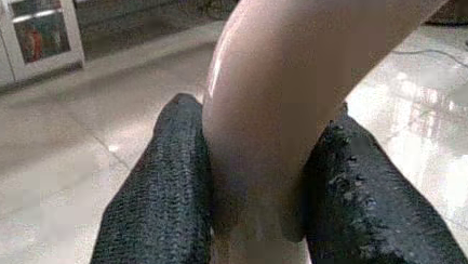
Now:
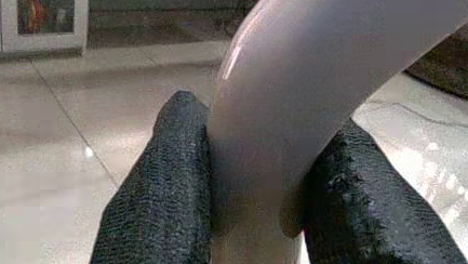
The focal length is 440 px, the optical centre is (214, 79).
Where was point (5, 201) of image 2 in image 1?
[44, 197]
